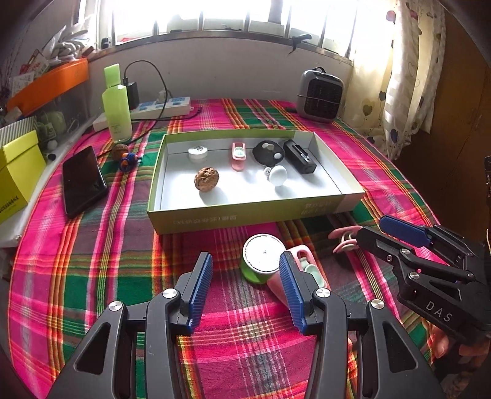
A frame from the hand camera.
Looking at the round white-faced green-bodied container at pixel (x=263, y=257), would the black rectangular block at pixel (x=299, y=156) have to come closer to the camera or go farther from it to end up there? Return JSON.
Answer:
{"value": "closer"}
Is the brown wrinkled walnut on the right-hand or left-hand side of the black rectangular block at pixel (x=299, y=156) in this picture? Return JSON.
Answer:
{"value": "left"}
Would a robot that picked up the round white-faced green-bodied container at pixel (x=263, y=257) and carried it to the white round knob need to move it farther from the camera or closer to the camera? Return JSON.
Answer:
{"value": "farther"}
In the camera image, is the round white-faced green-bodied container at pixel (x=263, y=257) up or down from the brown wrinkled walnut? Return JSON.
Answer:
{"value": "down"}
